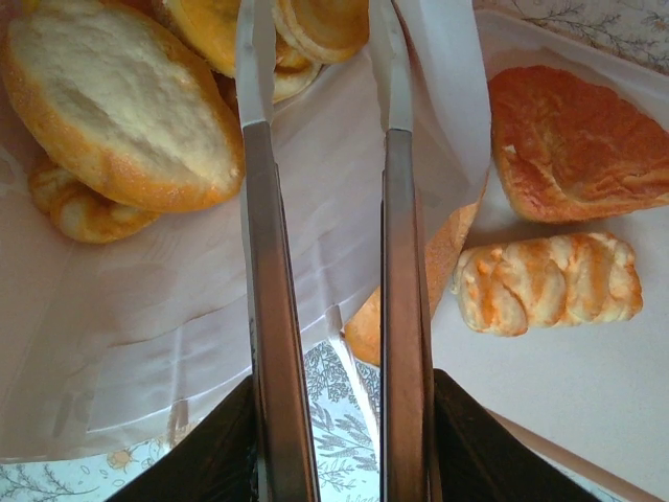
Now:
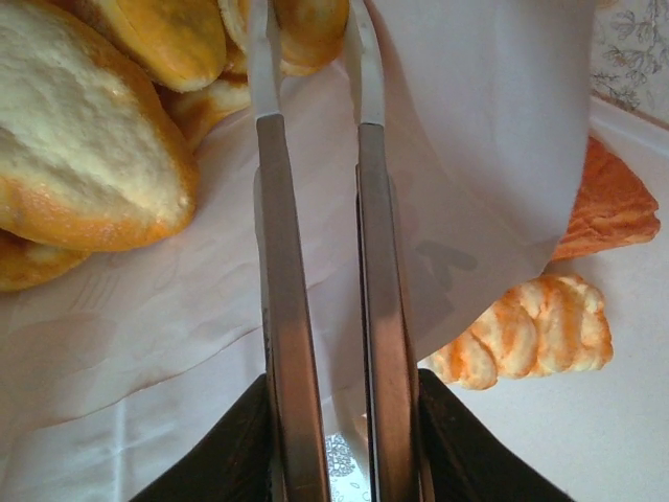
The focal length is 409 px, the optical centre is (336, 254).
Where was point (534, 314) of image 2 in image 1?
[563, 266]
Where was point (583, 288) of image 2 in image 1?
[613, 243]
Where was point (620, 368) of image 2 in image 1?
[654, 326]
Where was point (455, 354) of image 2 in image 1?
[486, 300]
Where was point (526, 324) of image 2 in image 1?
[555, 275]
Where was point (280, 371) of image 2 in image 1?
on the gripper
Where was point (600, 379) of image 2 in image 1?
[633, 335]
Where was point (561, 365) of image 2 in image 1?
[589, 313]
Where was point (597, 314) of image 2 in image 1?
[627, 267]
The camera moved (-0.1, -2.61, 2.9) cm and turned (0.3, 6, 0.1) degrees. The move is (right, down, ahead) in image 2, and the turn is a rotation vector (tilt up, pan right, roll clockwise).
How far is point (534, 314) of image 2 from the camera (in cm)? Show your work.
In image 1: (563, 266)
Lens distortion: small
Corrected for the turn = (563, 266) rotated by (-0.3, -6, -0.1) degrees = (510, 267)
Disparity in y = 267 − 314 = -47 px
Pixels from centre = 267 − 254 = 13 px
Depth = (focal length × move down − pixels from centre × move ahead) / disparity = (409 × (-2.61) − 13 × 2.9) / (-47) = (-1067.49 − 37.7) / (-47) = -1105.19 / (-47) = 23.5 cm
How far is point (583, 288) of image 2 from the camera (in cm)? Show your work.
In image 1: (613, 243)
Lens distortion: small
Corrected for the turn = (613, 243) rotated by (-0.3, -6, -0.1) degrees = (554, 245)
Disparity in y = 245 − 288 = -43 px
Pixels from centre = 245 − 254 = -9 px
Depth = (focal length × move down − pixels from centre × move ahead) / disparity = (409 × (-2.61) − (-9) × 2.9) / (-43) = (-1067.49 − (-26.1)) / (-43) = -1041.39 / (-43) = 24.2 cm
